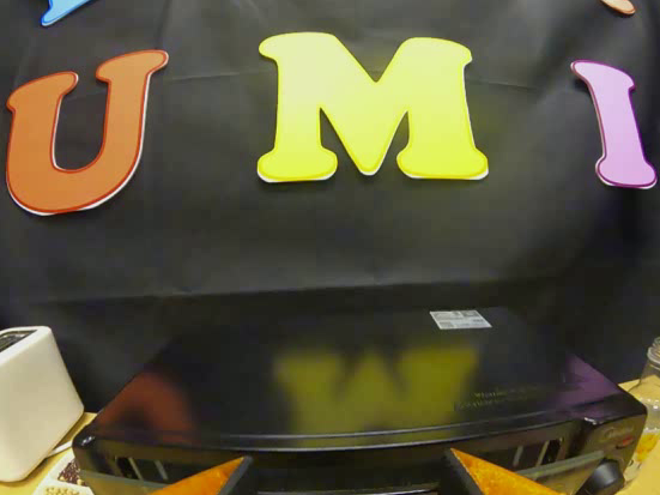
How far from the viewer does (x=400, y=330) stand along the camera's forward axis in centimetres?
27.5

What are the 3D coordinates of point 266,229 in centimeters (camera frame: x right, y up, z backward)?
(-7.7, 2.5, -46.4)

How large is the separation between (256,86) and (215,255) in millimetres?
260

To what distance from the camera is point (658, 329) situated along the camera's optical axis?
1.703ft

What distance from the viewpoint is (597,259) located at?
19.52 inches

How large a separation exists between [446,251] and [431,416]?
13.75 inches

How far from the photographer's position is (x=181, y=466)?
140mm

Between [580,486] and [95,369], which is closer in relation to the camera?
[580,486]

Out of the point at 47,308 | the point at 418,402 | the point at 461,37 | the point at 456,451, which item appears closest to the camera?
the point at 456,451

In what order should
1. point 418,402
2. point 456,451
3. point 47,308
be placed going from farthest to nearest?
point 47,308, point 418,402, point 456,451

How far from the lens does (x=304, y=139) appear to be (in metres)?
0.470

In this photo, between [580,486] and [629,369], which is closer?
[580,486]

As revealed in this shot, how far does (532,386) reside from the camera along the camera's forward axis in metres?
0.175

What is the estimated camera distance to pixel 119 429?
14.8 centimetres

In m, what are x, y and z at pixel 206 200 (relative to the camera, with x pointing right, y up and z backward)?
(-0.152, 0.068, -0.457)

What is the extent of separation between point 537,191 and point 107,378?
673mm

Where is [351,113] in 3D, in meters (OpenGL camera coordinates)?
(0.027, 0.202, -0.478)

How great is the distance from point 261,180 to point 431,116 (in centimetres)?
24.7

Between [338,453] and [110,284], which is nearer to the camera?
[338,453]

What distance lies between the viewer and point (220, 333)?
0.289 metres

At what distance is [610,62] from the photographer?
19.09 inches

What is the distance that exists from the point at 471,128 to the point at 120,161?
472mm

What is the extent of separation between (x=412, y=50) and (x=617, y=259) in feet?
1.584
